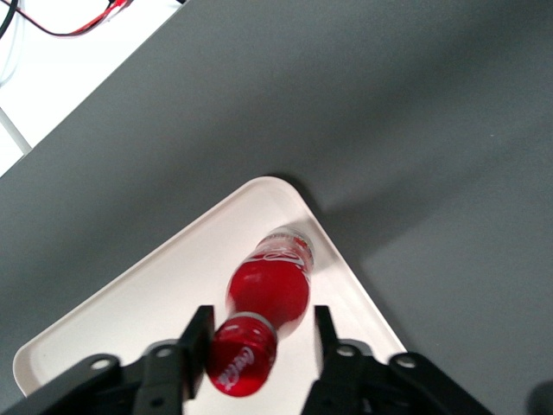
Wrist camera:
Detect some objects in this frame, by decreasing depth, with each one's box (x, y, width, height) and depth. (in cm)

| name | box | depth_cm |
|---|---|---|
| white plastic tray | [13, 177, 391, 238] | 32.9 |
| red coca-cola bottle | [207, 227, 106, 170] | 16.2 |

